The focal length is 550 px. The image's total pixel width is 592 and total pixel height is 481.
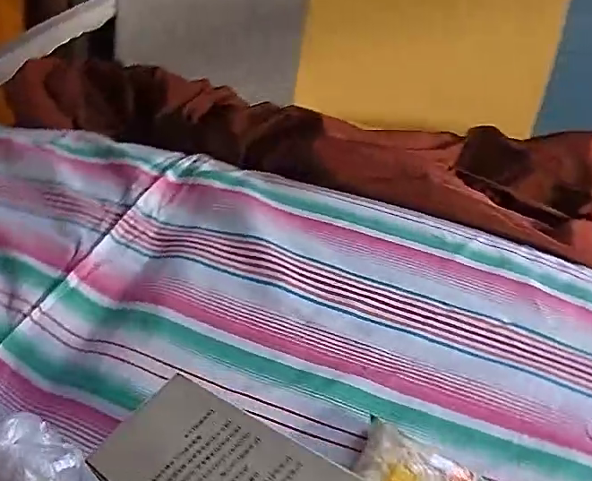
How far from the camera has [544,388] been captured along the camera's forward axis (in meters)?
0.268

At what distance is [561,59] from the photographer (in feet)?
2.370

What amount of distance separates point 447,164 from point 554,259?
17.4 centimetres

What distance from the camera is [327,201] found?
0.381 m

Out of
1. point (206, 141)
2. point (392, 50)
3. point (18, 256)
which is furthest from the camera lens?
point (392, 50)

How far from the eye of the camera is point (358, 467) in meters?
0.214

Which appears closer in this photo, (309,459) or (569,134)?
(309,459)

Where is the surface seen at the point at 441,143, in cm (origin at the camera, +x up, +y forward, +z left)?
(10.0, 52.7, -14.0)

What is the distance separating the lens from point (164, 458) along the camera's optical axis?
0.167 meters

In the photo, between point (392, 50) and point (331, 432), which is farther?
point (392, 50)

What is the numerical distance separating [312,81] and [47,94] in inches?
18.09

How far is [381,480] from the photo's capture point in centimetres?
20.3

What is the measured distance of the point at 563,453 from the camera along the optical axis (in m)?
0.237

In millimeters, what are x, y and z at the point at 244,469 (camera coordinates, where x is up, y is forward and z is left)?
(-70, 159, 17)

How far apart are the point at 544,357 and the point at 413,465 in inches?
4.81

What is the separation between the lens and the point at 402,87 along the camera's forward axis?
837 mm

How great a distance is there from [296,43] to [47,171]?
1.859 feet

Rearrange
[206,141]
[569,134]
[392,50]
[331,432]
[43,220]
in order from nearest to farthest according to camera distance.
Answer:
[331,432], [43,220], [206,141], [569,134], [392,50]

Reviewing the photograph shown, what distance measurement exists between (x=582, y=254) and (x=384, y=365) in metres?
0.200

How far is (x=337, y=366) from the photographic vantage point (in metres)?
0.272

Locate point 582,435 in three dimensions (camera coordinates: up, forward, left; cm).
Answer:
(-9.5, 24.5, -15.0)

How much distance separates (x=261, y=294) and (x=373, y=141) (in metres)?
0.163

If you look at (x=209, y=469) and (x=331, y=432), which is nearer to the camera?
(x=209, y=469)
